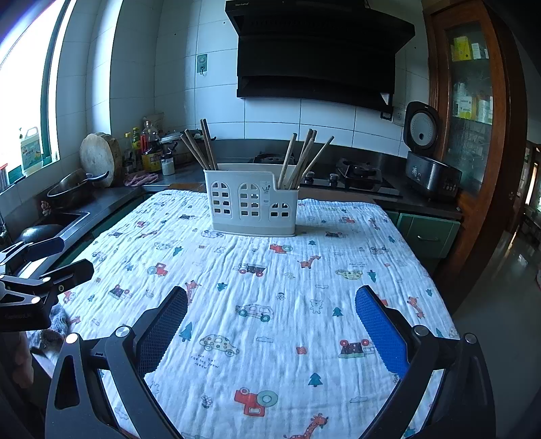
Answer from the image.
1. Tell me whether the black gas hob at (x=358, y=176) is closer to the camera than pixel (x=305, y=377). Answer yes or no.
No
